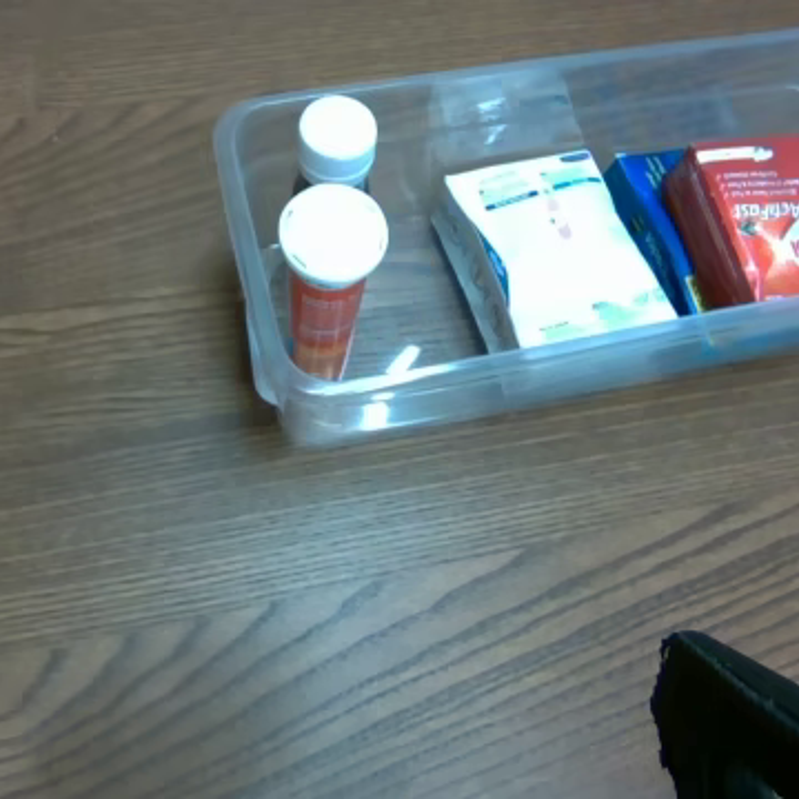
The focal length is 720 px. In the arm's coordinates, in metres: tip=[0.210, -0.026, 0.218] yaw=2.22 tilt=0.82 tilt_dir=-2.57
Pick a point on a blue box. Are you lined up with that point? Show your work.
Blue box: at (640, 169)
Spot straight below the gripper: (262, 667)
Gap right in the image: about 0.189 m
Gap up in the image: about 0.244 m
Image right, in the arm's axes = (cos(yaw), sin(yaw)) = (cos(2.22), sin(2.22)) = (-0.605, 0.797)
Image up, in the arm's axes = (-sin(yaw), cos(yaw)) = (-0.797, -0.605)
Move = gap right * image right + gap up * image up = 0.189 * (-0.605, 0.797) + 0.244 * (-0.797, -0.605) = (-0.309, 0.003) m
New position = tip + move = (0.210, -0.026) + (-0.309, 0.003) = (-0.099, -0.023) m
Distance to move = sqrt((-0.309)^2 + 0.003^2) = 0.309 m
Lined up (within 0.02 m)? 0.309 >= 0.02, so no
